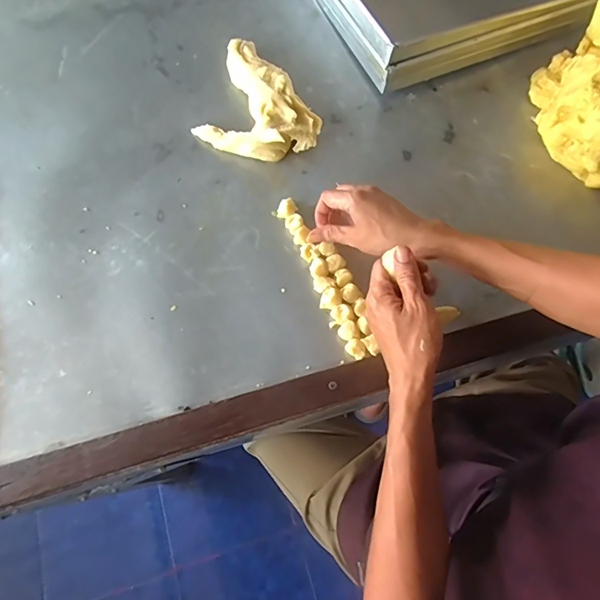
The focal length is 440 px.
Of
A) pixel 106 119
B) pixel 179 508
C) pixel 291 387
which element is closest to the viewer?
pixel 291 387

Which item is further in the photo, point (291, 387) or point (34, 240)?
point (34, 240)

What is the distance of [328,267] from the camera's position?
0.51 meters

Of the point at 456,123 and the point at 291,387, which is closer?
the point at 291,387

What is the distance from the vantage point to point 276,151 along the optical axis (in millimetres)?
557

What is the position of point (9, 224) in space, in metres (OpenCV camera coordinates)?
(-0.357, -0.093, 0.540)

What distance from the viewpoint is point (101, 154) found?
0.57 m

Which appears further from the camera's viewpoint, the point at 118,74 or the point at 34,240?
the point at 118,74

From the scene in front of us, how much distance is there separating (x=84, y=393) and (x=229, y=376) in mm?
155

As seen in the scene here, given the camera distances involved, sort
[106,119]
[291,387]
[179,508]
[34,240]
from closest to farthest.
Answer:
1. [291,387]
2. [34,240]
3. [106,119]
4. [179,508]

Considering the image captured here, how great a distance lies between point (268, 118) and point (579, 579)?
52.9 cm

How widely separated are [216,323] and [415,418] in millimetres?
241

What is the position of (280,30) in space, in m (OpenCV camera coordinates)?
(-0.029, -0.399, 0.649)

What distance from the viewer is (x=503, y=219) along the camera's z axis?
550 millimetres

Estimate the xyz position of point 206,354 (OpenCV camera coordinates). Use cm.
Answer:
(-10.2, 5.9, 48.0)

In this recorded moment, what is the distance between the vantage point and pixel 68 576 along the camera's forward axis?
104.0cm

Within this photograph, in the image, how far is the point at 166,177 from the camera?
22.12 inches

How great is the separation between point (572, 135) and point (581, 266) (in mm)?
243

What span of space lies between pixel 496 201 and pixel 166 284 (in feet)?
1.38

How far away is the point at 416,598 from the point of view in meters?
0.32

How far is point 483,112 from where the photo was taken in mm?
602

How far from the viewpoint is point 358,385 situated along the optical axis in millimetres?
459

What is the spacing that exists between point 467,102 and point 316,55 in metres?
0.23
